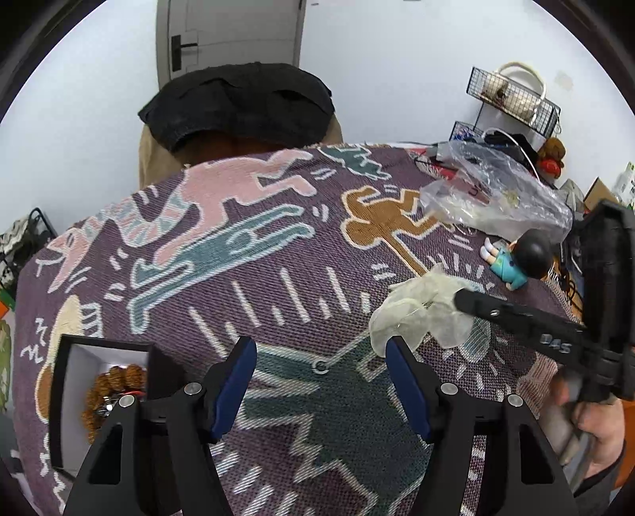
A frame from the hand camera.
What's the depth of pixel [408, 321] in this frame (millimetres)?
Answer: 185 millimetres or so.
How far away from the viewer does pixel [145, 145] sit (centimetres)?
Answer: Pixel [145, 145] sits about 37.0 centimetres away.
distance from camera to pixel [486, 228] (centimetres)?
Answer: 26.3 centimetres or so.
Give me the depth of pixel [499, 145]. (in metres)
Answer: Pixel [499, 145] sits about 0.312 metres away.
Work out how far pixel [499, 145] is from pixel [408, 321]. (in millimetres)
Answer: That's roughly 401 millimetres.
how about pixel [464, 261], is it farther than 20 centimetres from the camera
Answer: Yes.
